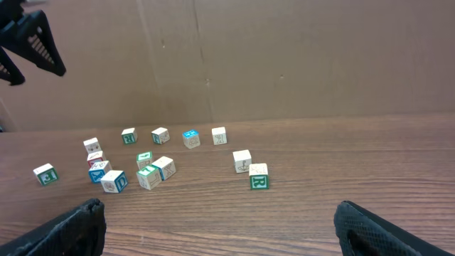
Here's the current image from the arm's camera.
Seen from the camera, which direction should I sweep my arm to get from the small white-sided wooden cube near [242, 156] over to the blue-marked cube near [102, 167]: left or right?
Options: left | right
-> left
Tap the blue-marked cube near [102, 167] on its right side, camera view. Does the blue-marked cube near [102, 167] end up farther or closer, relative to the small white-sided wooden cube near [242, 156]?
Options: closer | farther
-> farther
